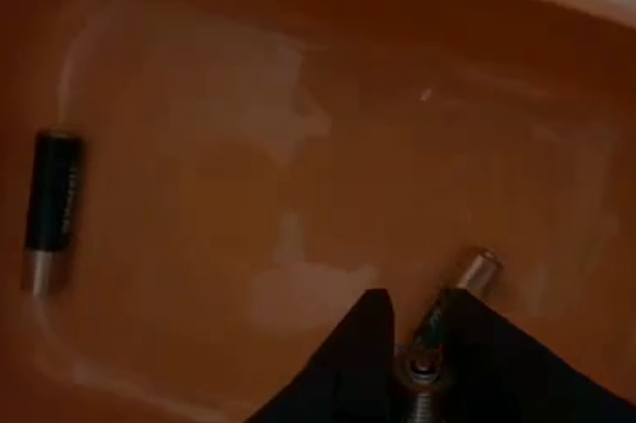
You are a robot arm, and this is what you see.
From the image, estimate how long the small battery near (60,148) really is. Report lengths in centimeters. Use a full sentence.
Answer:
The longest visible dimension of the small battery near (60,148) is 4.4 centimetres.
